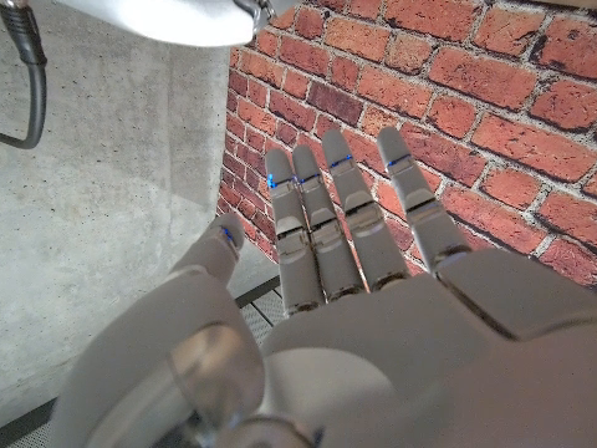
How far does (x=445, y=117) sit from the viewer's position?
0.547 meters

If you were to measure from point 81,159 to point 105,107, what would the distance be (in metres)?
0.163

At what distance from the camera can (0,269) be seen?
34.09 inches

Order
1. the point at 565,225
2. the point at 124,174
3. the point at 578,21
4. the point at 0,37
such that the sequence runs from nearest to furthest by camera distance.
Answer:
the point at 578,21 < the point at 565,225 < the point at 0,37 < the point at 124,174

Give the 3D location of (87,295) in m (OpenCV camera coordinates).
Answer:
(-0.820, 0.258, 1.108)

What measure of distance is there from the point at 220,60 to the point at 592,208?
1.071m

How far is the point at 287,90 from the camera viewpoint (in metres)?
0.816

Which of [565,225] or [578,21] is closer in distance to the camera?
[578,21]

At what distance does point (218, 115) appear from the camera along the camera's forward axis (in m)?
1.099

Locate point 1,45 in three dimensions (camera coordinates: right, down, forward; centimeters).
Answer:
(-66.1, -36.6, 65.5)

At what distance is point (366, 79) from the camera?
644 millimetres

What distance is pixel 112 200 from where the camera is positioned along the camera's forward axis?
987 mm

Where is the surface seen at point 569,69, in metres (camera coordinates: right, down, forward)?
(0.420, -0.220, 0.419)

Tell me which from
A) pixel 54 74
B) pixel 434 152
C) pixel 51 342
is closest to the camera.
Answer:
pixel 434 152

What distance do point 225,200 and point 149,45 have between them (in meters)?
0.550

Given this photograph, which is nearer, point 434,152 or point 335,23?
point 434,152

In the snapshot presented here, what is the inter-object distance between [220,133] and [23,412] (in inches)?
52.23

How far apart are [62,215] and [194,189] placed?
17.04 inches

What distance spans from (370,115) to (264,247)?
622mm

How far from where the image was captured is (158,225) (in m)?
1.161

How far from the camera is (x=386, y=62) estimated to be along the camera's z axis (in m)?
0.604

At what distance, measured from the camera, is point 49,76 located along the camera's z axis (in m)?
0.731

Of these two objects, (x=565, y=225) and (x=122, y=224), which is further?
(x=122, y=224)
